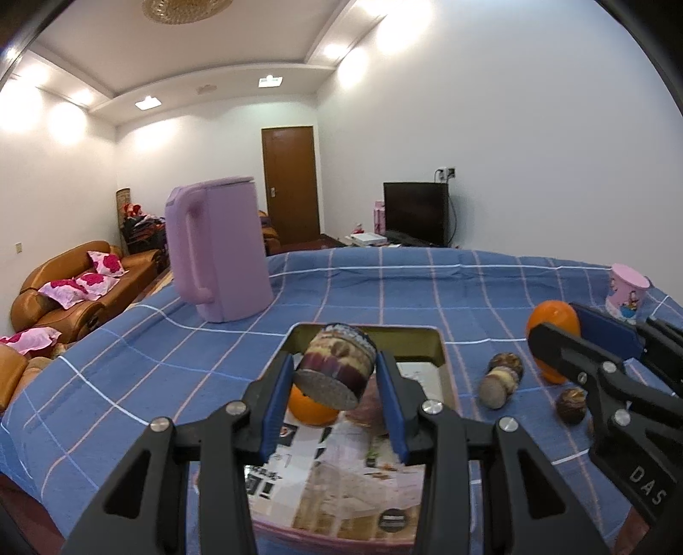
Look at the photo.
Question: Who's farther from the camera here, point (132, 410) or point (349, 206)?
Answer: point (349, 206)

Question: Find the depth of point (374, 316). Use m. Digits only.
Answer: 0.37

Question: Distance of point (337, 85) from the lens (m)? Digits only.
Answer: 2.73

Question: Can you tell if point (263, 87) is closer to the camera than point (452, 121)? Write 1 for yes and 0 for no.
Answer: 0

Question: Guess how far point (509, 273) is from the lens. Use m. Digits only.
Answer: 0.39

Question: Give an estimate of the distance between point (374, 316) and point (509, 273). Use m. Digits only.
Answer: 0.26

